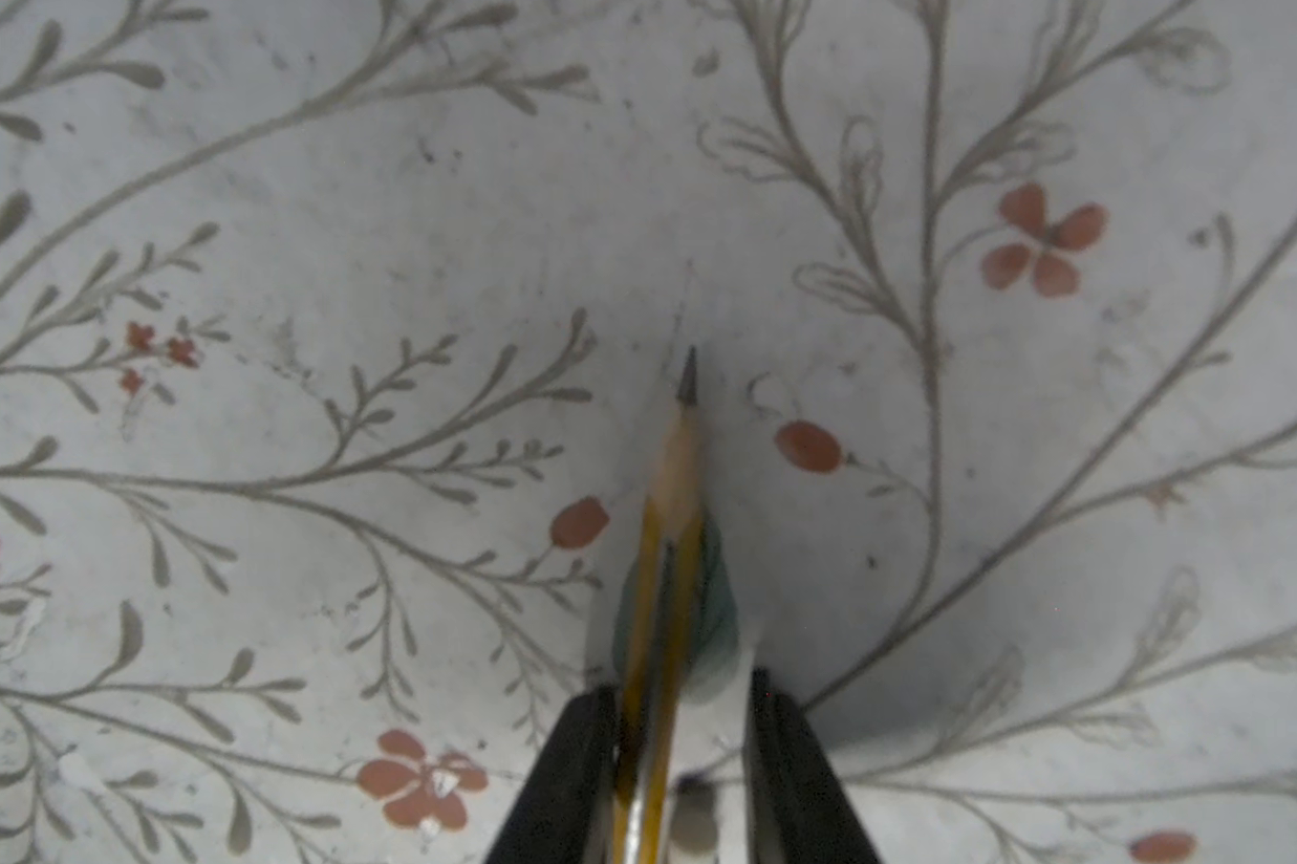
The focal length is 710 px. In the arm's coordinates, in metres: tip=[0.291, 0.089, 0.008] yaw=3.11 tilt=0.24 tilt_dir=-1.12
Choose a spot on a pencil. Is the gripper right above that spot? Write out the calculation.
Pencil: at (670, 523)
Where the gripper would land: (691, 725)
Gap right in the image: about -0.003 m
Gap up in the image: about 0.028 m
Image right, in the arm's axes = (cos(yaw), sin(yaw)) = (cos(3.11), sin(3.11)) = (-1.000, 0.032)
Image up, in the arm's axes = (-sin(yaw), cos(yaw)) = (-0.032, -1.000)
Move = gap right * image right + gap up * image up = -0.003 * (-1.000, 0.032) + 0.028 * (-0.032, -1.000) = (0.002, -0.028) m
Target = tip + move = (0.291, 0.089) + (0.002, -0.028) = (0.293, 0.061) m
Distance to move = sqrt(0.002^2 + (-0.028)^2) = 0.028 m
Lined up (within 0.02 m)? 0.028 >= 0.02, so no
